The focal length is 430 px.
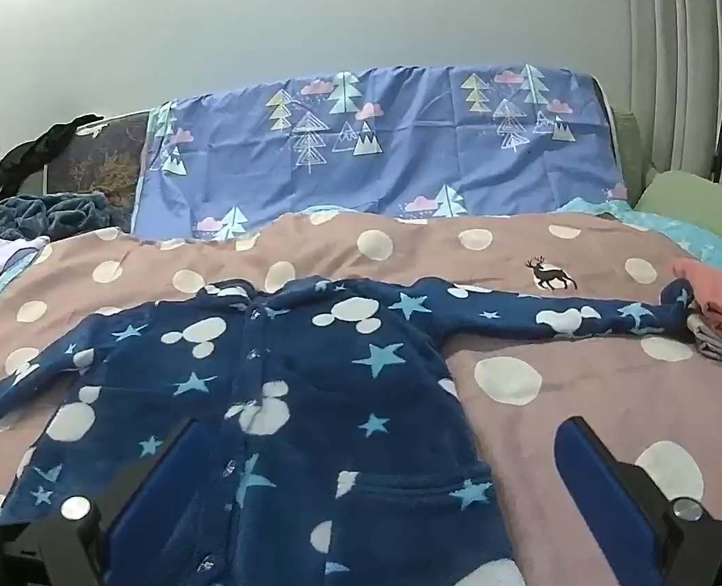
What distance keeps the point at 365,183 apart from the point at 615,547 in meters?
1.15

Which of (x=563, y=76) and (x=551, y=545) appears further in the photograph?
(x=563, y=76)

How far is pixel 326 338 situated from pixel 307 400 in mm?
105

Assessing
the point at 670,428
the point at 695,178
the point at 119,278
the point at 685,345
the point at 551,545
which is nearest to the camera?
the point at 551,545

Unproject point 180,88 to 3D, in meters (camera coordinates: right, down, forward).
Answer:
(-0.635, -0.709, 1.264)

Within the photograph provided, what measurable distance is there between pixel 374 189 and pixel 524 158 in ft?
1.46

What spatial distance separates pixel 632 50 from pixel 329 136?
47.57 inches

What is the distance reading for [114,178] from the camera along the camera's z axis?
1196 millimetres

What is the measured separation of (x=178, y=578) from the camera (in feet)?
0.71

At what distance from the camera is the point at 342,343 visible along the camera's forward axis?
45.9cm

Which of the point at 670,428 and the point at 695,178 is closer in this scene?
the point at 670,428

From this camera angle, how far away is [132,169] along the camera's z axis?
1.19 meters

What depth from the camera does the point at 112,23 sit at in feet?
3.82

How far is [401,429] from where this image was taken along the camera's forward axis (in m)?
0.33

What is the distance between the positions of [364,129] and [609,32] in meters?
1.03

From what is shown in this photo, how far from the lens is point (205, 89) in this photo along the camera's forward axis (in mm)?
1265

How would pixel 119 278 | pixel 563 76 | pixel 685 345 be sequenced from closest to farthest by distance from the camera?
1. pixel 685 345
2. pixel 119 278
3. pixel 563 76

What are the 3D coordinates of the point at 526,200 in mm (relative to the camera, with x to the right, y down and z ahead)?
(451, -254, 1087)

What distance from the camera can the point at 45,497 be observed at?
262 millimetres

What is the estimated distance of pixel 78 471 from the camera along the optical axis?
299mm

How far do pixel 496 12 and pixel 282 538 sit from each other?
4.987 feet

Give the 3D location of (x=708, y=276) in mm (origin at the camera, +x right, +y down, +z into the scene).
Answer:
(418, -22, 387)
